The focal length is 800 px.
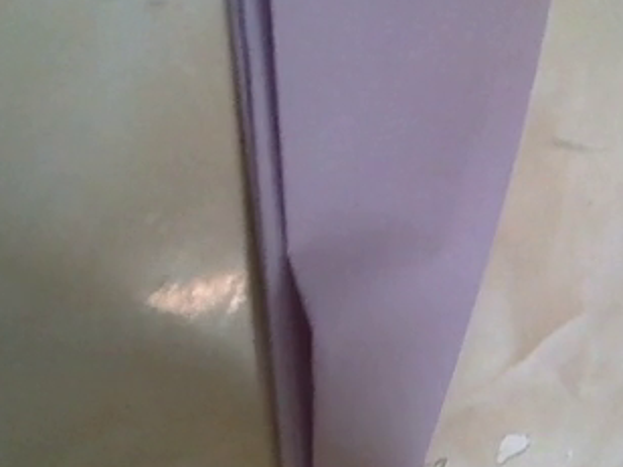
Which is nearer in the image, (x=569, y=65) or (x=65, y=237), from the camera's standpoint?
(x=65, y=237)

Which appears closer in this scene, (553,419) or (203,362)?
(203,362)

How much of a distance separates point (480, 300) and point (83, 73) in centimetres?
5.2

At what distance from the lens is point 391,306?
8.3 centimetres

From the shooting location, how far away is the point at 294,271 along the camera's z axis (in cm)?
7.4

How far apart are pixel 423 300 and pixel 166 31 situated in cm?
4.0

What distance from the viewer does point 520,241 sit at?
93 millimetres

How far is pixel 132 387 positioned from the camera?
67 mm

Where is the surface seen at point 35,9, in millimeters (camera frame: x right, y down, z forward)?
(-18, -15, 56)

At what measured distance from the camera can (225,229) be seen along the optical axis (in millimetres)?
69

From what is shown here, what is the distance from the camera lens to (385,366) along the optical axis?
0.085m

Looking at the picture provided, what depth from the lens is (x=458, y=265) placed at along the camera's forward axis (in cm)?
8.8

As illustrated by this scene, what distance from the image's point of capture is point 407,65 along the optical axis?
0.076m

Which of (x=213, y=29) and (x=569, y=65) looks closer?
(x=213, y=29)

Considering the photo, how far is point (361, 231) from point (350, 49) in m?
0.017

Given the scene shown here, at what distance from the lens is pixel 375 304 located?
8.1cm

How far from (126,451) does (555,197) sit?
0.189 feet

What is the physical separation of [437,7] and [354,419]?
43 millimetres

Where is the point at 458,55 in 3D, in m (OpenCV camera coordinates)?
(0.015, -0.018, 0.080)

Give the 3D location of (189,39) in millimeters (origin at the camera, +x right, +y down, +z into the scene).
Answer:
(-9, -15, 63)

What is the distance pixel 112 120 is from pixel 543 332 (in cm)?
6.3
